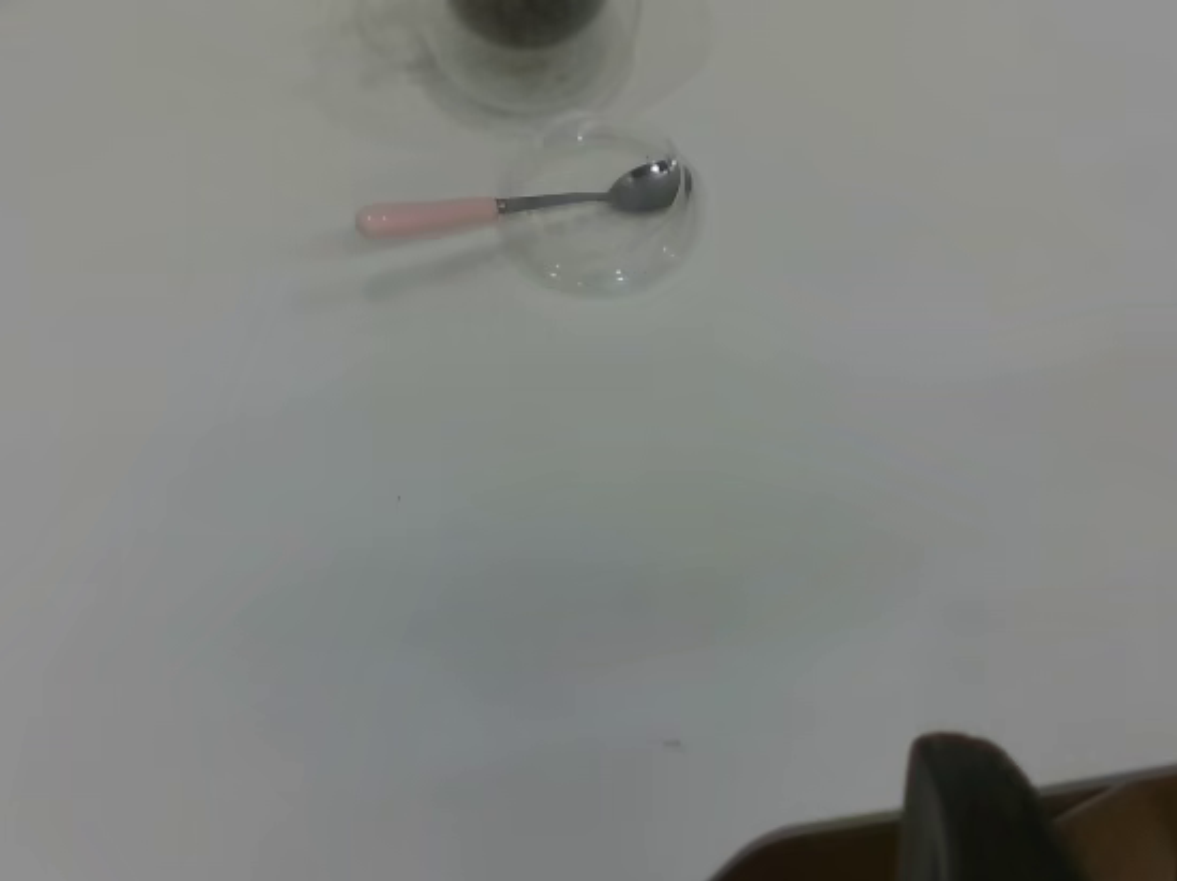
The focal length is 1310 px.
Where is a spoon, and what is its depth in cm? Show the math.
Position in the image: (647, 191)
Endpoints: (361, 233), (680, 182)
Apparent size = sqrt((680 - 361)^2 + (233 - 182)^2) = 323 px
Actual size ≈ 14.2 cm
Distance from the camera = focal length * actual size / apparent size = 1310 * 14.2 / 323 = 57.6 cm
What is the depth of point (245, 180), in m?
0.594
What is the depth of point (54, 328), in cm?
56.3
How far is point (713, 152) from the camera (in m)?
0.590
